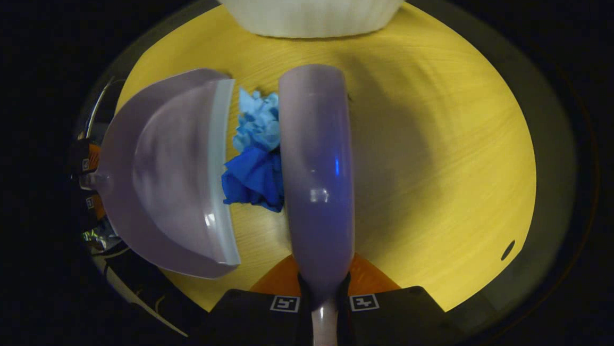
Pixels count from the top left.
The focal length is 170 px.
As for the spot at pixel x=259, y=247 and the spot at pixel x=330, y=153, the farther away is the spot at pixel x=259, y=247.
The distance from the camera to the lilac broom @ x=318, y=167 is 87 millimeters.
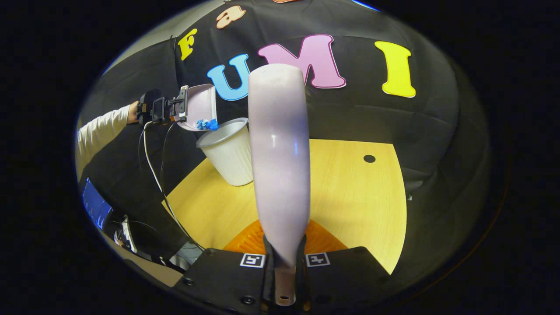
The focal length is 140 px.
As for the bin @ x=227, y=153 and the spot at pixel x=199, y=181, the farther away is the spot at pixel x=199, y=181.
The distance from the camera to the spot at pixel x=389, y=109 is 439 millimeters.
